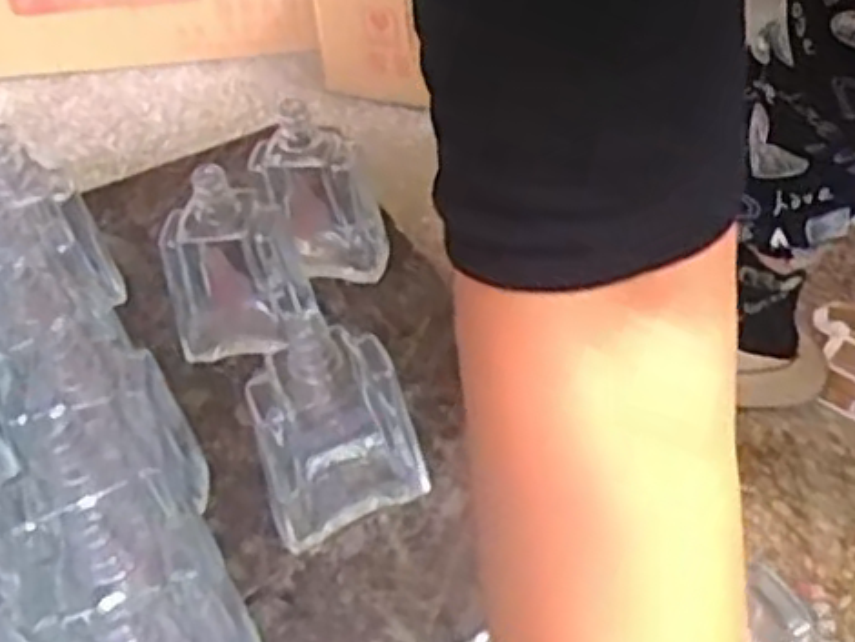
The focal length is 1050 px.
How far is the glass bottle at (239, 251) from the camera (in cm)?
84.6
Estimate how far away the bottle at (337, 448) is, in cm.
72.6
